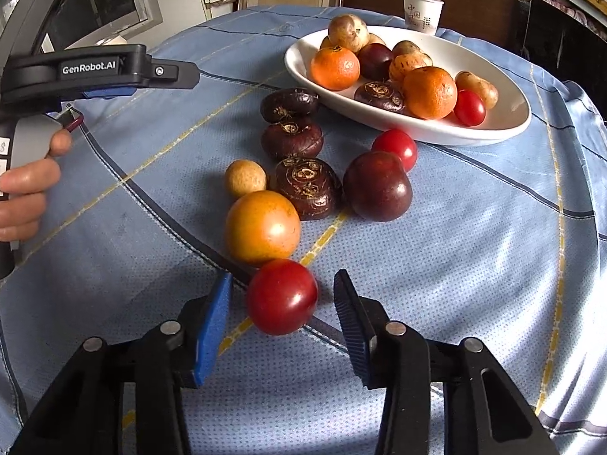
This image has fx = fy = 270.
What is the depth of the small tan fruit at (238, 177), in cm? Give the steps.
True span ≈ 2.3 cm
Opposite edges: (225, 182), (263, 171)
Apparent span = √((263 - 225)² + (182 - 171)²) = 40 px
Depth = focal length · true span / apparent span = 270 · 2.3 / 40 = 15.5 cm
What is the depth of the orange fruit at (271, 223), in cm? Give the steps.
True span ≈ 3.5 cm
Opposite edges: (225, 238), (298, 216)
Apparent span = √((298 - 225)² + (238 - 216)²) = 76 px
Depth = focal length · true span / apparent span = 270 · 3.5 / 76 = 12.4 cm
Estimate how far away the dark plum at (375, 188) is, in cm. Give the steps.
True span ≈ 3.8 cm
Opposite edges: (362, 153), (389, 221)
Apparent span = √((389 - 362)² + (221 - 153)²) = 73 px
Depth = focal length · true span / apparent span = 270 · 3.8 / 73 = 14.1 cm
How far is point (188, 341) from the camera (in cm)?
7.2
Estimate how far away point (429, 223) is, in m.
0.147
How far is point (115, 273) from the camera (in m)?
0.141
